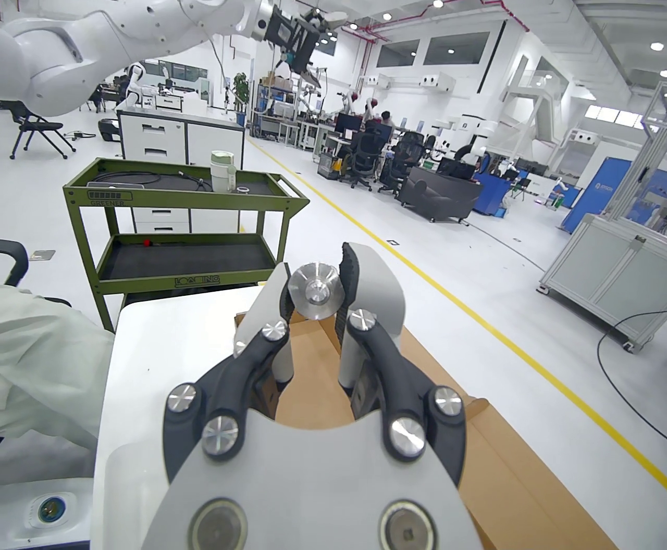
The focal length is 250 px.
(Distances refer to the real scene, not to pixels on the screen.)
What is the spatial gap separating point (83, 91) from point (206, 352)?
50.3cm

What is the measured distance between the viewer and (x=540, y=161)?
20.413 ft

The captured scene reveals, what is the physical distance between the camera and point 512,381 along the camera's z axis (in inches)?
55.87

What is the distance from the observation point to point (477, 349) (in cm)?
158.9

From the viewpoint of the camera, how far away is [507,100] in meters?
5.33

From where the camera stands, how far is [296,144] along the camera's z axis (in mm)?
6221

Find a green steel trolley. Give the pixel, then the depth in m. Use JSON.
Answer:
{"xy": [193, 279], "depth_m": 0.932}

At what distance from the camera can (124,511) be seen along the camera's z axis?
0.29 metres

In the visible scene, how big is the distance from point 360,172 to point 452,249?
225.0 centimetres

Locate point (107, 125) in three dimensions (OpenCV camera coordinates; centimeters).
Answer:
(-339.8, -221.0, 371.6)

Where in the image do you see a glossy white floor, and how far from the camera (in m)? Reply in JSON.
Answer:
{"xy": [521, 246], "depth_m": 3.930}

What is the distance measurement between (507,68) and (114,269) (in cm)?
751.0

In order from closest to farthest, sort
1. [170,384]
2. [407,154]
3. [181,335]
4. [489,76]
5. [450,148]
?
1. [170,384]
2. [181,335]
3. [450,148]
4. [407,154]
5. [489,76]

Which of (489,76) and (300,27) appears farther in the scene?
(489,76)

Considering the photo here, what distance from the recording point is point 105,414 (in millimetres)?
387

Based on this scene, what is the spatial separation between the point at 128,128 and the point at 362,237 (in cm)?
209.2

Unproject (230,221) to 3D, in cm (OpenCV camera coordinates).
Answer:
(-77.5, -36.0, 204.1)

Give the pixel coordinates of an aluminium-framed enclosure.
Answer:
[605,260]

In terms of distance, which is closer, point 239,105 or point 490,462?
point 490,462

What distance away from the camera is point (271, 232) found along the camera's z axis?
92.93 inches
